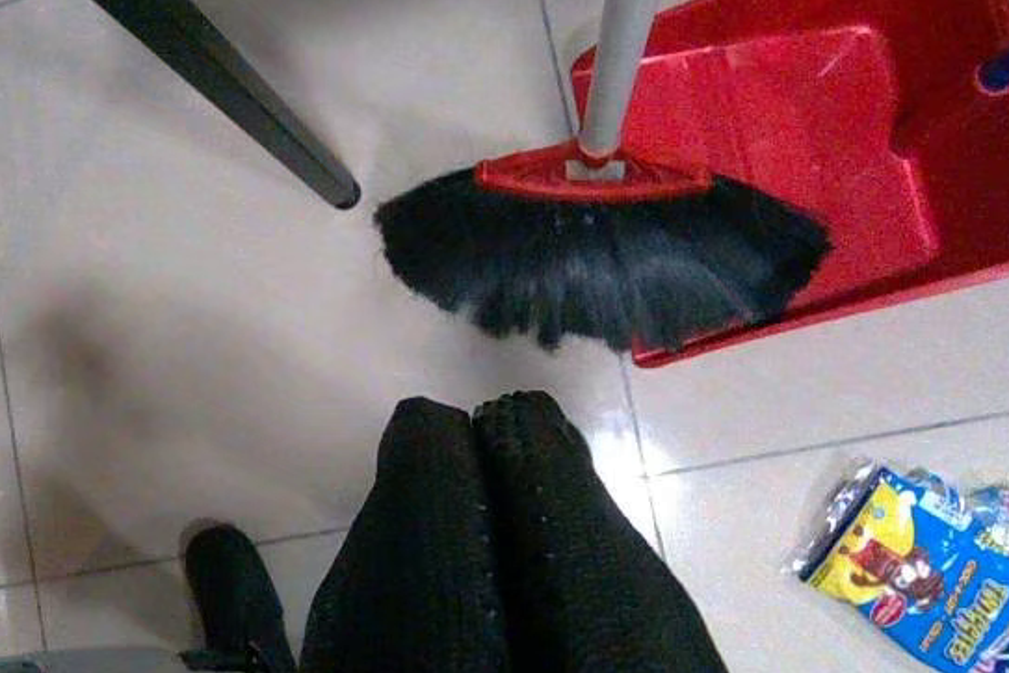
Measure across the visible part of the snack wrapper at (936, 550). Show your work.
Actual size ≈ 12.7 cm
Edge pixels: (886, 634), (975, 486)
Apparent size = √((975 - 886)² + (634 - 486)²) = 173 px
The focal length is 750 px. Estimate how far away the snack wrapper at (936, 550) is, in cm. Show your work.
Distance = focal length × actual size / apparent size = 750 × 12.7 / 173 = 55.1 cm
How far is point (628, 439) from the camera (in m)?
0.588
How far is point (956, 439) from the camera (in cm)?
54.7
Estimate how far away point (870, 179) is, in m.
0.563
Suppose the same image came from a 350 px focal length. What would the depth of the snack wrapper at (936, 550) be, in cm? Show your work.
Distance = focal length × actual size / apparent size = 350 × 12.7 / 173 = 25.7 cm
